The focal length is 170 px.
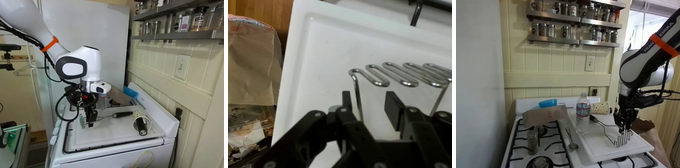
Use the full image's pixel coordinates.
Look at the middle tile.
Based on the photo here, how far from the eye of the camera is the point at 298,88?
0.198 m

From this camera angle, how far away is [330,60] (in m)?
0.188

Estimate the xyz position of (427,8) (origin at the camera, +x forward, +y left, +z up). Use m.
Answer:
(0.226, -0.114, 0.099)

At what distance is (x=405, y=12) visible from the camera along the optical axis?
229 millimetres

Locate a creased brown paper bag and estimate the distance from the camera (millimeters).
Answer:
[239, 67], 380 millimeters

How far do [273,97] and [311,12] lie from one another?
0.840ft

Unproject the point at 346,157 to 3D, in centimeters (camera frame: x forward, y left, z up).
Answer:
(8.5, -0.3, -3.7)

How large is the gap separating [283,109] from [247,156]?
33.2 centimetres

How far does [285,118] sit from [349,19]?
0.454 feet

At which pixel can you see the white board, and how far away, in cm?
(328, 56), 18.7 cm

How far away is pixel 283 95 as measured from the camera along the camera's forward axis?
0.201 m

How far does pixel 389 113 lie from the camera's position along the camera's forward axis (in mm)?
162

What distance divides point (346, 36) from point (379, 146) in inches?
5.03

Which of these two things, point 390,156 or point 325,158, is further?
point 325,158

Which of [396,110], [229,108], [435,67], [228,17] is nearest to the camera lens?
[396,110]

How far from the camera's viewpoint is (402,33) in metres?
0.181

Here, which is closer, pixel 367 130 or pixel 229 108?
pixel 367 130

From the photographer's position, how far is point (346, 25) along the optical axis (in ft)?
0.584

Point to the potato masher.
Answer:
(408, 84)

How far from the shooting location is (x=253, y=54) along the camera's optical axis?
0.446 m
